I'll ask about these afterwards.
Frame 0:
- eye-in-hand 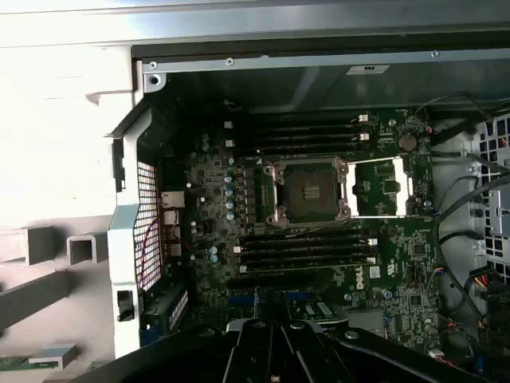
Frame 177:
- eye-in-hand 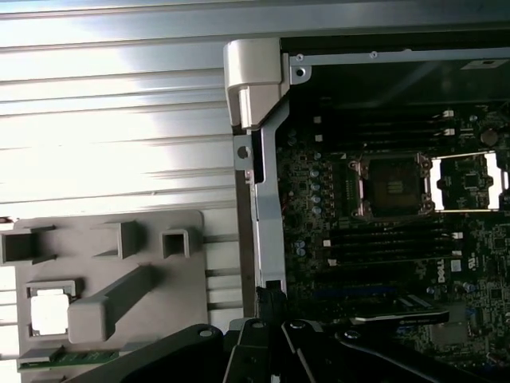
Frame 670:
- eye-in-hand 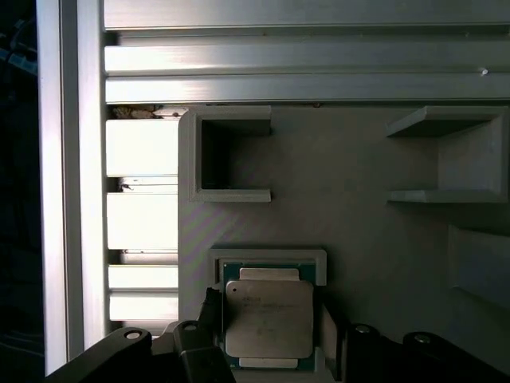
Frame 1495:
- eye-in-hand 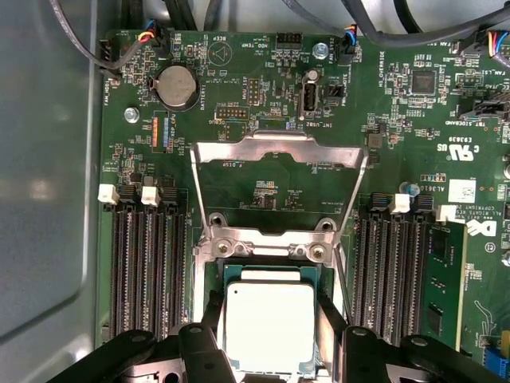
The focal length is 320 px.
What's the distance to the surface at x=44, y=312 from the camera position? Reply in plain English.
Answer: It's 0.131 m away.
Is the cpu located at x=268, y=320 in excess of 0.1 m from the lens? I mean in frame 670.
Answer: Yep
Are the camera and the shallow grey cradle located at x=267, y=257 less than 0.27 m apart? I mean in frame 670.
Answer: Yep
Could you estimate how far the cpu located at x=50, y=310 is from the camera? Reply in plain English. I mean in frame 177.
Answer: It's 0.347 m away.
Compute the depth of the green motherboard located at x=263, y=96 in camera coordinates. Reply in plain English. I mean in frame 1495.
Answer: It's roughly 0.160 m from the lens.
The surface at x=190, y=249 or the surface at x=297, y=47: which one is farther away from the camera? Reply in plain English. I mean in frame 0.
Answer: Probably the surface at x=190, y=249.
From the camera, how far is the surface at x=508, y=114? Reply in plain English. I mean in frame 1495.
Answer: I'd say 0.154 m.
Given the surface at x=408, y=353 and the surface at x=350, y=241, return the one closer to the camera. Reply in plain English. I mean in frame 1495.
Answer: That would be the surface at x=408, y=353.
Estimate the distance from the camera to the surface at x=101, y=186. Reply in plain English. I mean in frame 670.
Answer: Approximately 0.173 m.
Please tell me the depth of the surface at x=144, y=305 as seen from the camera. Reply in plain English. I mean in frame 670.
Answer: Around 0.175 m.
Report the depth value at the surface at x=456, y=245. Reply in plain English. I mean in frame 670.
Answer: Somewhere near 0.159 m.
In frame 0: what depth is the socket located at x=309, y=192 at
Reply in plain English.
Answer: That's 0.355 m.
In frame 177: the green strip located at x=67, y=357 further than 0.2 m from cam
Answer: Yep
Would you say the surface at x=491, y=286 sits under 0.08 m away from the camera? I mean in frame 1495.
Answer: Nope
